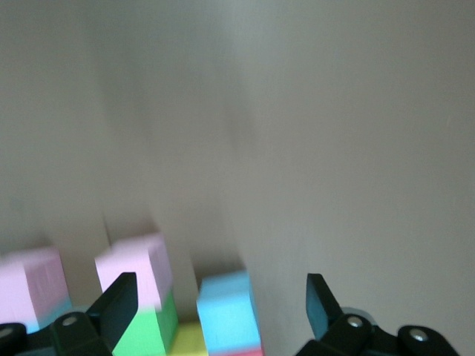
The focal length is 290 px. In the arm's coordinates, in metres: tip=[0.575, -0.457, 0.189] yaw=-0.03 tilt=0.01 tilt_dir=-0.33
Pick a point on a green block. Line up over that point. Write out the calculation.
Green block: pixel (149, 335)
Spot straight below the gripper: (230, 217)
Offset right in the image ≈ -0.091 m
Offset up in the image ≈ -0.118 m
Image right, in the arm's axes = (cos(yaw), sin(yaw)) = (cos(-0.03), sin(-0.03)) = (1.000, -0.030)
Image up, in the arm's axes = (-sin(yaw), cos(yaw)) = (0.030, 1.000)
Move = offset right × image right + offset up × image up = -0.091 × (1.000, -0.030) + (-0.118) × (0.030, 1.000) = (-0.095, -0.115) m
New position = tip + move = (0.575, -0.457) + (-0.095, -0.115) = (0.480, -0.572) m
Length of the move = √((-0.095)² + (-0.115)²) = 0.149 m
Lined up already (within 0.02 m)? 0.149 ≥ 0.02, so no
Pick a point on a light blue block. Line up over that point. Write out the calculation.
Light blue block: pixel (226, 305)
Spot straight below the gripper: (230, 217)
Offset right in the image ≈ -0.004 m
Offset up in the image ≈ -0.071 m
Image right, in the arm's axes = (cos(yaw), sin(yaw)) = (cos(-0.03), sin(-0.03)) = (1.000, -0.030)
Image up, in the arm's axes = (-sin(yaw), cos(yaw)) = (0.030, 1.000)
Move = offset right × image right + offset up × image up = -0.004 × (1.000, -0.030) + (-0.071) × (0.030, 1.000) = (-0.006, -0.071) m
New position = tip + move = (0.575, -0.457) + (-0.006, -0.071) = (0.569, -0.528) m
Length of the move = √((-0.006)² + (-0.071)²) = 0.071 m
Lined up already (within 0.02 m)? 0.071 ≥ 0.02, so no
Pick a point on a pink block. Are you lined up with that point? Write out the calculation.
Pink block: pixel (33, 288)
Spot straight below the gripper: (230, 217)
Offset right in the image ≈ -0.218 m
Offset up in the image ≈ -0.066 m
Image right, in the arm's axes = (cos(yaw), sin(yaw)) = (cos(-0.03), sin(-0.03)) = (1.000, -0.030)
Image up, in the arm's axes = (-sin(yaw), cos(yaw)) = (0.030, 1.000)
Move = offset right × image right + offset up × image up = -0.218 × (1.000, -0.030) + (-0.066) × (0.030, 1.000) = (-0.220, -0.059) m
New position = tip + move = (0.575, -0.457) + (-0.220, -0.059) = (0.355, -0.516) m
Length of the move = √((-0.220)² + (-0.059)²) = 0.228 m
Lined up (within 0.02 m)? 0.228 ≥ 0.02, so no
